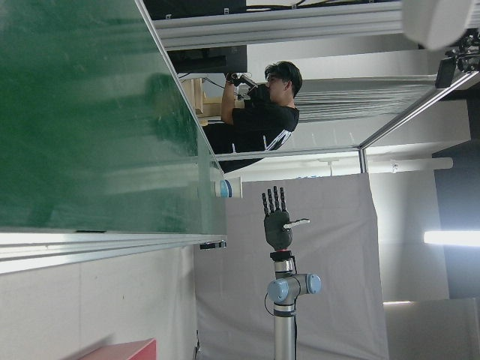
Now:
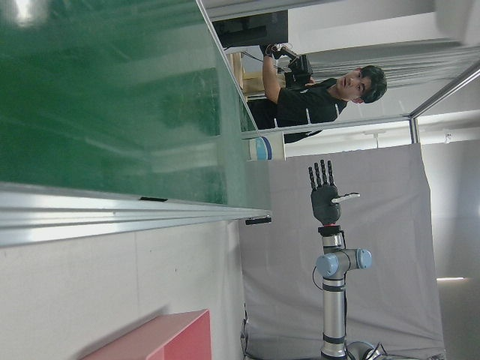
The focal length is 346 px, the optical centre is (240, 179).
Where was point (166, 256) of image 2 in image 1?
[113, 283]
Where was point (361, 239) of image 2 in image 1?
[314, 264]
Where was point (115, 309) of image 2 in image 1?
[54, 340]
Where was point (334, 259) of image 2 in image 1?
[284, 285]
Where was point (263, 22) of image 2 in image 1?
[223, 53]
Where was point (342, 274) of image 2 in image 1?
[292, 299]
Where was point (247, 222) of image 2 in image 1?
[201, 246]
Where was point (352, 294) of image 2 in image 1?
[304, 319]
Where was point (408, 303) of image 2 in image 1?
[357, 327]
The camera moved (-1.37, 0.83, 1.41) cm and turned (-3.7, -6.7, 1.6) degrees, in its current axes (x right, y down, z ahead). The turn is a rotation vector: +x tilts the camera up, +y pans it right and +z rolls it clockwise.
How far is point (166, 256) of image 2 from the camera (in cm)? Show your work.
Same point in image 1: (113, 283)
Lens distortion: small
Without the rotation = (113, 283) rotated by (3.7, 6.7, -1.6) degrees = (161, 259)
Disparity in x = 161 − 166 = -5 px, too small to triangulate
Depth by eye ≈ 78.6 cm
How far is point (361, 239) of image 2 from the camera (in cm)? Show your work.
Same point in image 1: (314, 264)
Lens distortion: small
Without the rotation = (314, 264) rotated by (3.7, 6.7, -1.6) degrees = (358, 240)
Disparity in x = 358 − 361 = -3 px, too small to triangulate
Depth by eye ≈ 171.6 cm
